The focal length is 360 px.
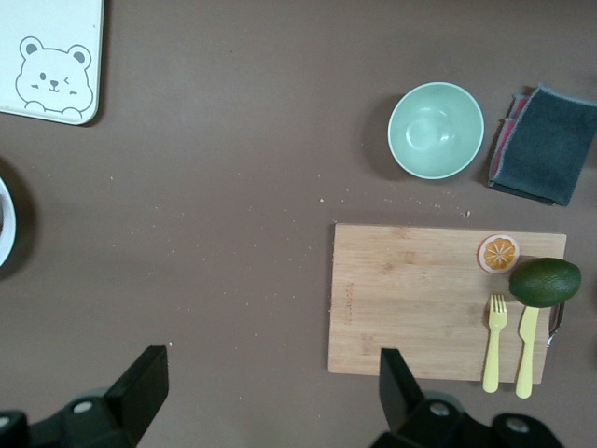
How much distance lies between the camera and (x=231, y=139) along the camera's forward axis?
0.527 m

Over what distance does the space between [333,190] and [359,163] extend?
54 millimetres

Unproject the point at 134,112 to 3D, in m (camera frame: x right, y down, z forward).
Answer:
(-0.245, -0.167, 0.528)

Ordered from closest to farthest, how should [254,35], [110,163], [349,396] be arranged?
[254,35], [110,163], [349,396]

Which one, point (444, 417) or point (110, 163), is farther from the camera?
point (110, 163)

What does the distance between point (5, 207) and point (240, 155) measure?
363 mm

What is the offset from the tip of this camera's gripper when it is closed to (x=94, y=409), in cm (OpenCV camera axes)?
(-5.0, -0.6, -5.9)

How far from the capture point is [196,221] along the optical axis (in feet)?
1.812

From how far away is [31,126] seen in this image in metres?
0.541

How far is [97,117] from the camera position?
533 millimetres

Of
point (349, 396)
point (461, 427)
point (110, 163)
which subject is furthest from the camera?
point (349, 396)

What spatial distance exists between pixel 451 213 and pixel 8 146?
67.6 centimetres

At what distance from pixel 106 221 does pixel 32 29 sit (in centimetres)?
29.1

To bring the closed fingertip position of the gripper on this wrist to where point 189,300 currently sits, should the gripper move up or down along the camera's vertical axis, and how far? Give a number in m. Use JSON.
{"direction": "down", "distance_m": 0.059}

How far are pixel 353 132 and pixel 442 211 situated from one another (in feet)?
0.570

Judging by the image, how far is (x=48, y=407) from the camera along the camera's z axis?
2.063ft

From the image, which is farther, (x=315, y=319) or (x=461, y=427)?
(x=315, y=319)

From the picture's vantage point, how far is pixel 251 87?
0.512 metres

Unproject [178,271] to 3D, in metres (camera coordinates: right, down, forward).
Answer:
(-0.193, 0.072, 0.569)

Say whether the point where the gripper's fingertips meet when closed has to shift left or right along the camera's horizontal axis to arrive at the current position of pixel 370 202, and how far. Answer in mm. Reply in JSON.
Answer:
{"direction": "right", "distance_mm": 113}

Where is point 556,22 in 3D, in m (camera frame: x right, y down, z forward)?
(0.338, -0.268, 0.473)

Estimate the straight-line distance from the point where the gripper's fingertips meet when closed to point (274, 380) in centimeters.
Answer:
47.1

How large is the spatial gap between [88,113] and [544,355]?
2.538 feet

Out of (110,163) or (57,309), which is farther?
(57,309)

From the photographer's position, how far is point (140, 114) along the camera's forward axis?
1.734ft

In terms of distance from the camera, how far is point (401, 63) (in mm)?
494

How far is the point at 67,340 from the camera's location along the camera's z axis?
60.3 cm
